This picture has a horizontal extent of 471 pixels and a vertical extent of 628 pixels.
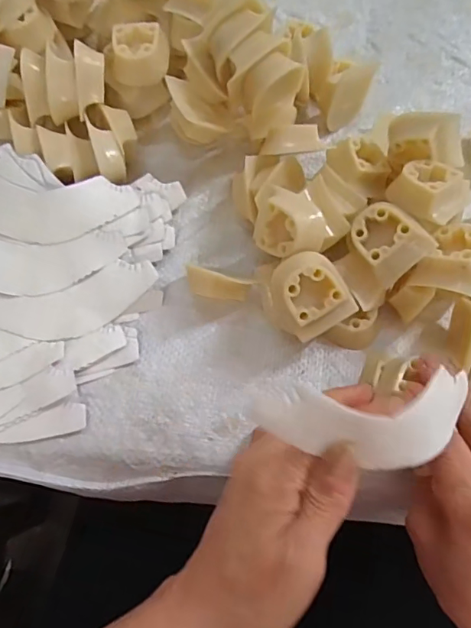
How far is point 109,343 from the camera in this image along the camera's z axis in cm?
30.1

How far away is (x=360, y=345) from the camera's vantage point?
0.314 m

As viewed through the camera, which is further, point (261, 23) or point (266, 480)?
point (261, 23)

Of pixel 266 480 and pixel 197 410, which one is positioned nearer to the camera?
pixel 266 480

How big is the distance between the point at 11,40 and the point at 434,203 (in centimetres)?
29.2

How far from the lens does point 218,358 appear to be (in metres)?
0.309

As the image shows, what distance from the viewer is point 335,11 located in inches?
16.50

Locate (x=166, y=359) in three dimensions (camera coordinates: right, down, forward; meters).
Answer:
(-0.043, 0.029, 0.307)

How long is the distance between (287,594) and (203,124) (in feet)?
0.851

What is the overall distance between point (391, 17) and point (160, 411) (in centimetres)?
37.7

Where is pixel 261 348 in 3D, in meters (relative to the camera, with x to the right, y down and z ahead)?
(0.016, 0.022, 0.313)

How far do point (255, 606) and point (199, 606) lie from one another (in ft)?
0.080

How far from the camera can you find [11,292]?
29.6 centimetres

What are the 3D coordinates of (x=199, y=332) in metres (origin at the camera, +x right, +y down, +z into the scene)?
(-0.023, 0.012, 0.315)

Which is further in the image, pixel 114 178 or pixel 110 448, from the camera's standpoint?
pixel 114 178

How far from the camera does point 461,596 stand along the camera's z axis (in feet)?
0.775

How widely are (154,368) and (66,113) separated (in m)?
0.173

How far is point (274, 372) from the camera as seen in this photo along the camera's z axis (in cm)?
30.8

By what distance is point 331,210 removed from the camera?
11.33 inches

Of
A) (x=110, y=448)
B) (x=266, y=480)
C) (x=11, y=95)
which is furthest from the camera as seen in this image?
(x=11, y=95)

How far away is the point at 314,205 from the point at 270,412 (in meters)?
0.143

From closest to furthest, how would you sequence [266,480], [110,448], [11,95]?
[266,480] → [110,448] → [11,95]

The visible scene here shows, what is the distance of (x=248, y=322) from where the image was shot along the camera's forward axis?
317 mm
